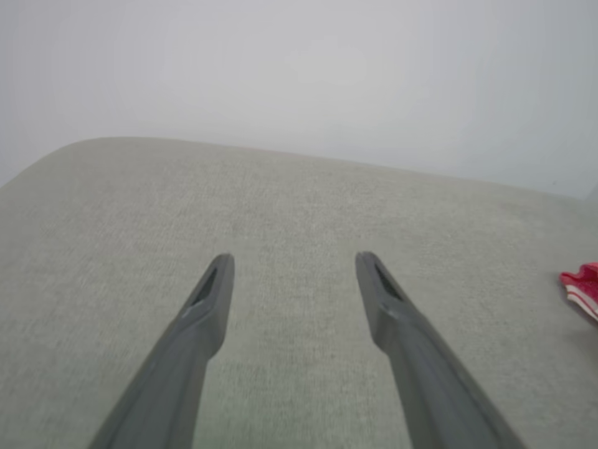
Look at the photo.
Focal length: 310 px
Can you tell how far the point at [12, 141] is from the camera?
about 22.1in
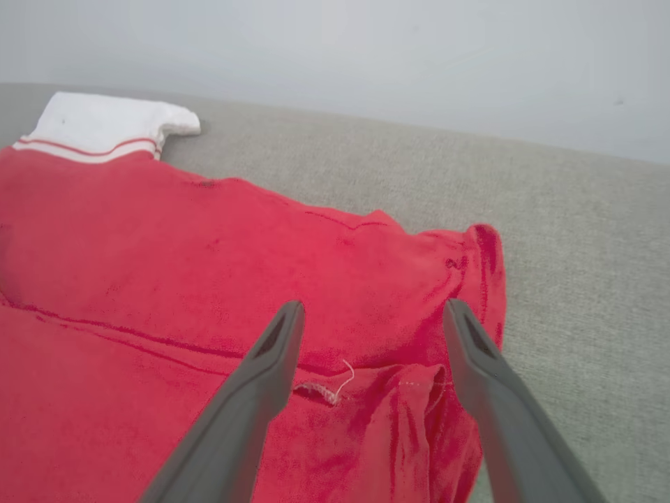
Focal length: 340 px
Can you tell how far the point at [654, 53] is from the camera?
about 11.5in
